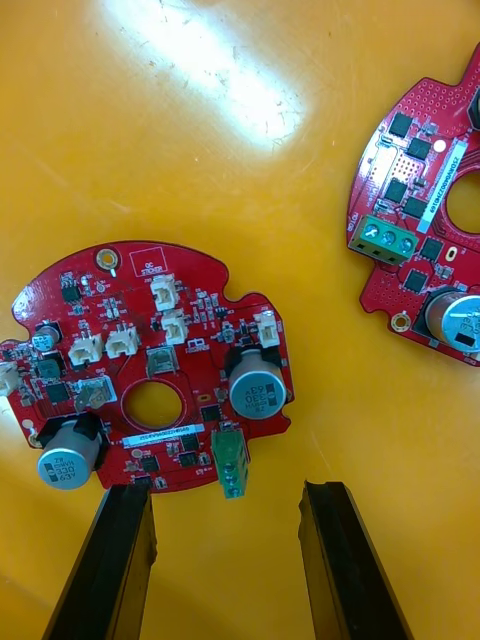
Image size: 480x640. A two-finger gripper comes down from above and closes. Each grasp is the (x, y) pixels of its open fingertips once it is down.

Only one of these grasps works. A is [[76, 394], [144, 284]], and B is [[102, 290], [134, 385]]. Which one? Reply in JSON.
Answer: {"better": "B", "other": "blocked"}

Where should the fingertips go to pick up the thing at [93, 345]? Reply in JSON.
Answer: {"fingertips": [[81, 275], [132, 401]]}

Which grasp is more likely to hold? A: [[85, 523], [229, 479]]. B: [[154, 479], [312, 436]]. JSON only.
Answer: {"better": "B", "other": "finger_hits_object"}

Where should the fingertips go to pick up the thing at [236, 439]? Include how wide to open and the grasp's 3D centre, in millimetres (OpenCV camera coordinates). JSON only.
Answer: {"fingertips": [[186, 467], [276, 442]], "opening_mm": 32, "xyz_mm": [0, 49, 132]}

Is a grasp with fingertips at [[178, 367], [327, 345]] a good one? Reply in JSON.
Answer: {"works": true}

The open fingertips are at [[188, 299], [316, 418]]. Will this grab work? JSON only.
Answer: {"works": true}

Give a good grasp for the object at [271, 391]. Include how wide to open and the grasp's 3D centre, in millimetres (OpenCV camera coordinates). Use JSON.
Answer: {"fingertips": [[208, 325], [310, 393]], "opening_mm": 40, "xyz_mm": [10, 15, 120]}

